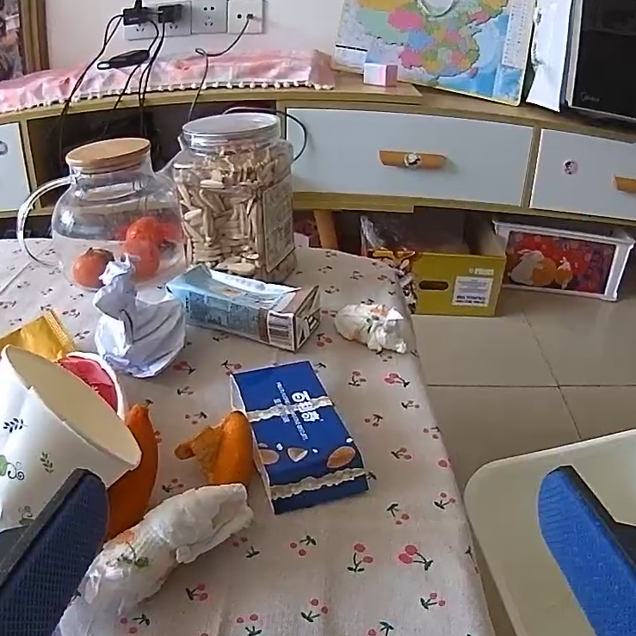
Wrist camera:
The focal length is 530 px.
For someone looking through this camera's viewfinder, is the wadded white wrapper on their right or left? Answer: left
To slip past the wadded white wrapper without contact, should the gripper travel along the right or left part of the frame? Answer: right
